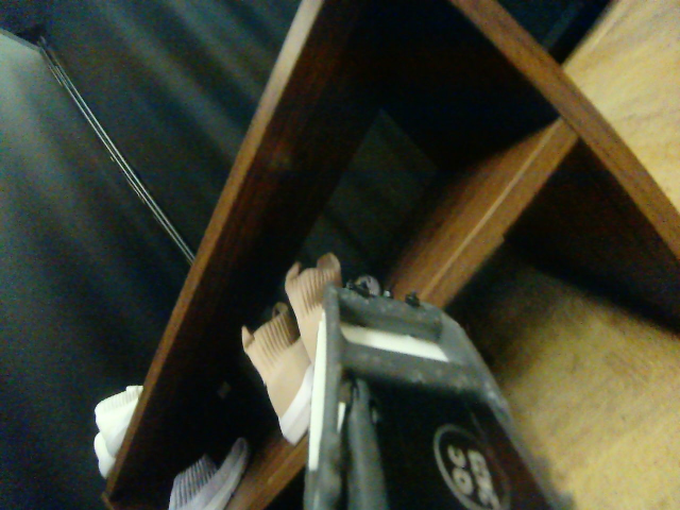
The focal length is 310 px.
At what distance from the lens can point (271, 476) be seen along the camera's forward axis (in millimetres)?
233

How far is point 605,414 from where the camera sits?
0.596 feet

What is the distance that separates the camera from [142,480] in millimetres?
327

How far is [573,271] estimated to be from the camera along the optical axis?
0.917 feet

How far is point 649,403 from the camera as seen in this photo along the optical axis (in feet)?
0.544

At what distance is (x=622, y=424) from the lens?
170mm

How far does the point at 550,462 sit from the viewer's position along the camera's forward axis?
189 millimetres
